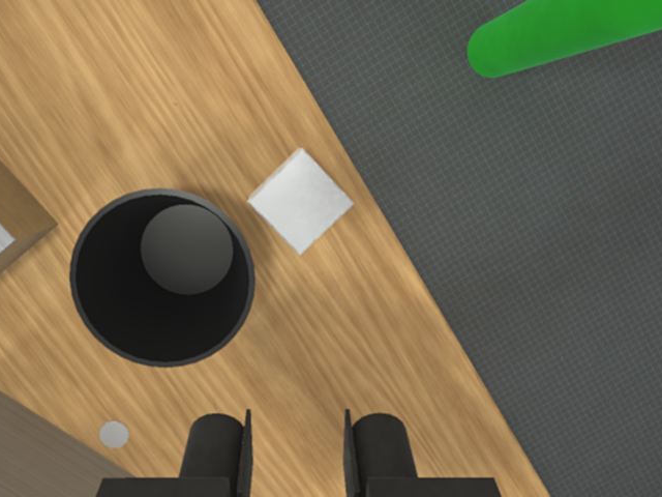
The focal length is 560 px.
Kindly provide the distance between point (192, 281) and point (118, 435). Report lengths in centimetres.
12 centimeters
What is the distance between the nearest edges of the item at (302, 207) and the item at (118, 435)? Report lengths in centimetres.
17 centimeters
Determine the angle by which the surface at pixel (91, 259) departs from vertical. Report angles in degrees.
10°
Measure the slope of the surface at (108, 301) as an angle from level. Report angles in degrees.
80°
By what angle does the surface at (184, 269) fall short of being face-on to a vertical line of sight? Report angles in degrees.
0°
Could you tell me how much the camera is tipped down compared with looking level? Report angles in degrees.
78°
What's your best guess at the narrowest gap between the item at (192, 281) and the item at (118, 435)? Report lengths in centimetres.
9 centimeters
